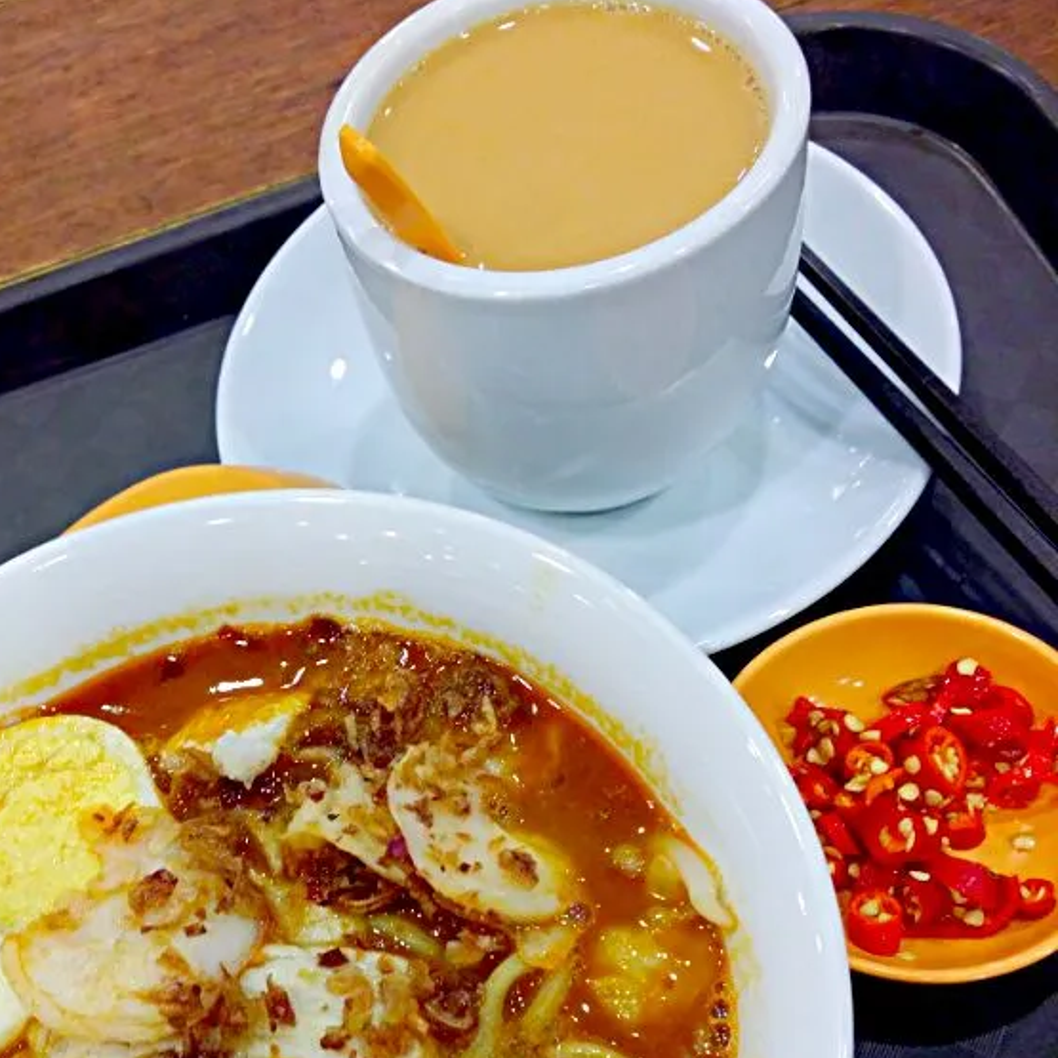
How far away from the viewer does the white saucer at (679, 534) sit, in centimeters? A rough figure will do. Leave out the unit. 40
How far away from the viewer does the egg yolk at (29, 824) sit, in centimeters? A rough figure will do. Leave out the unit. 35
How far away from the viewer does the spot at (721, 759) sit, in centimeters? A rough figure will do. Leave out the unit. 33
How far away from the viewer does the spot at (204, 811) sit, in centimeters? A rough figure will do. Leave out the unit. 35
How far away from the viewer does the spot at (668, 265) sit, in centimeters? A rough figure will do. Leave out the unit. 34
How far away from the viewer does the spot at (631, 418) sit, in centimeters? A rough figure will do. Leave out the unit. 37
